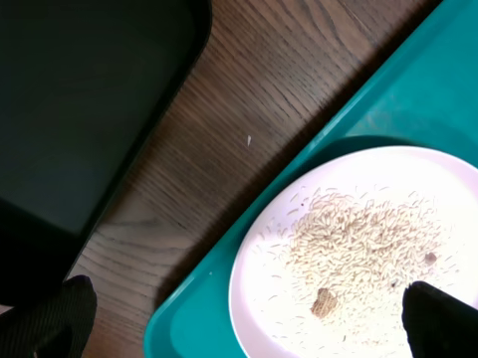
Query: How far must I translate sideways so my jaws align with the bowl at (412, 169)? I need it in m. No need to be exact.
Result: Should be 0.10 m to the right.
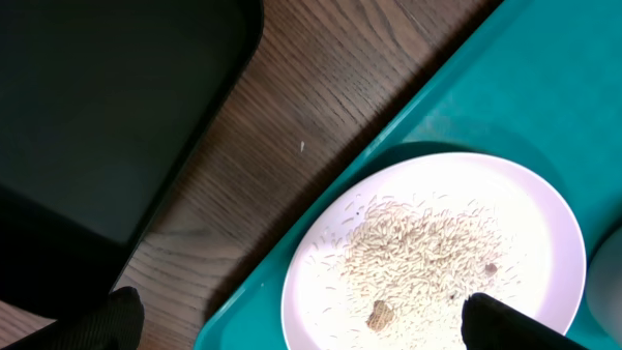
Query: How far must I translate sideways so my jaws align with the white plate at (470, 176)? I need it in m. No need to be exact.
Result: Should be 0.10 m to the right.
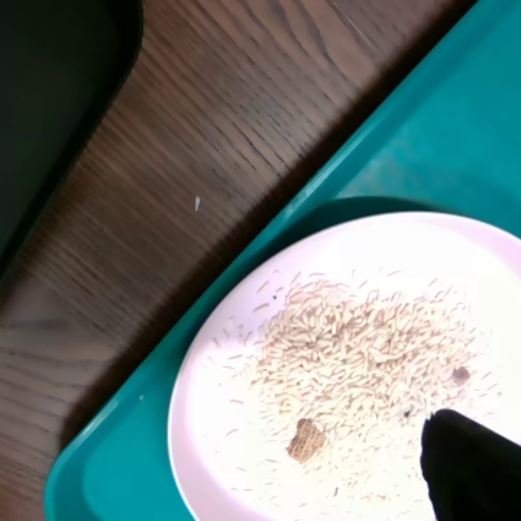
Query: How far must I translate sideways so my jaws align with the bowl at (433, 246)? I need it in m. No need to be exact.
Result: Should be 0.10 m to the right.
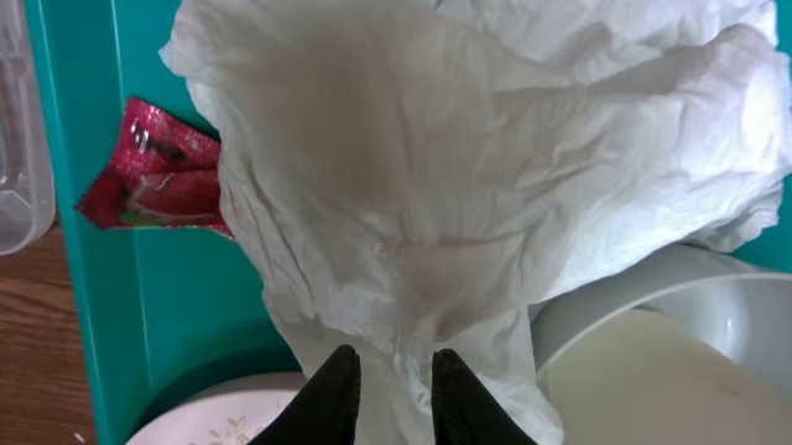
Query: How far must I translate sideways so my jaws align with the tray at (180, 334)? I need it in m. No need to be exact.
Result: Should be 0.09 m to the left.
